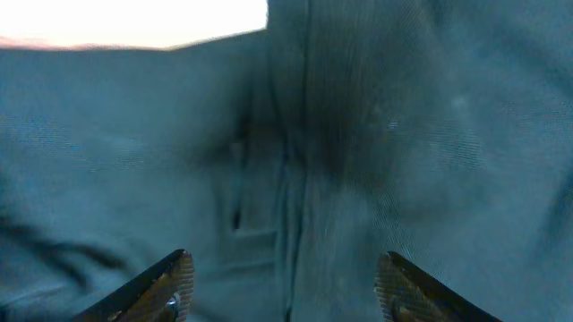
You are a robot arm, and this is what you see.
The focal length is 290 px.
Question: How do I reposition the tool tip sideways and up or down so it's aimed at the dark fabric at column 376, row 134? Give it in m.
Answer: The gripper is lined up with the dark fabric at column 376, row 134 once it moves 0.044 metres right and 0.025 metres up.

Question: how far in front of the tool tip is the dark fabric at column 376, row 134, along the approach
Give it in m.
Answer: In the gripper's forward direction, the gap from the tips to the dark fabric at column 376, row 134 measures 0.060 metres.

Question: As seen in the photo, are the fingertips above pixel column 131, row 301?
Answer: Yes.

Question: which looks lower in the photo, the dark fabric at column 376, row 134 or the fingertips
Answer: In the photo, the fingertips appear lower than the dark fabric at column 376, row 134.

